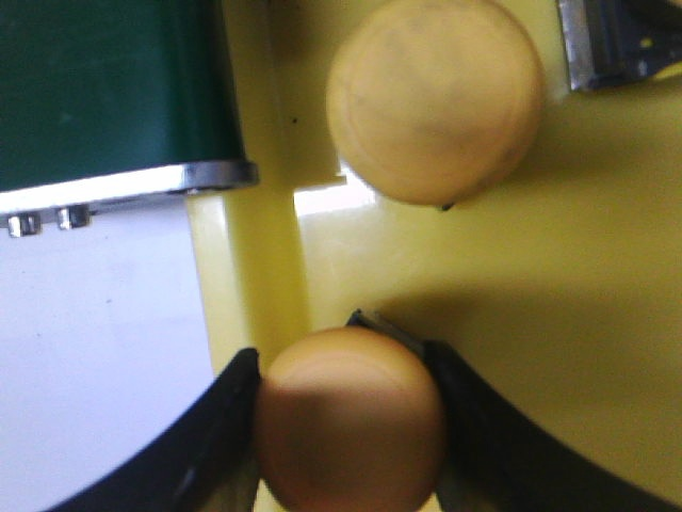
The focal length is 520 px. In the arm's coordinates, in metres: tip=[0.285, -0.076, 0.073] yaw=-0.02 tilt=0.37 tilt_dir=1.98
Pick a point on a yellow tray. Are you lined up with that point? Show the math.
Yellow tray: pixel (550, 276)
Where the gripper would land: (351, 387)
Error right in the image ≈ 0.055 m
Error up in the image ≈ 0.018 m
Image right, in the arm's axes = (cos(yaw), sin(yaw)) = (cos(-0.02), sin(-0.02)) = (1.000, -0.020)
Image up, in the arm's axes = (-sin(yaw), cos(yaw)) = (0.020, 1.000)
Move = error right × image right + error up × image up = 0.055 × (1.000, -0.020) + 0.018 × (0.020, 1.000) = (0.055, 0.017) m
Goal = tip + move = (0.285, -0.076) + (0.055, 0.017) = (0.340, -0.059) m
Distance to move = √(0.055² + 0.017²) = 0.058 m
Lined up (within 0.02 m)? 0.058 ≥ 0.02, so no
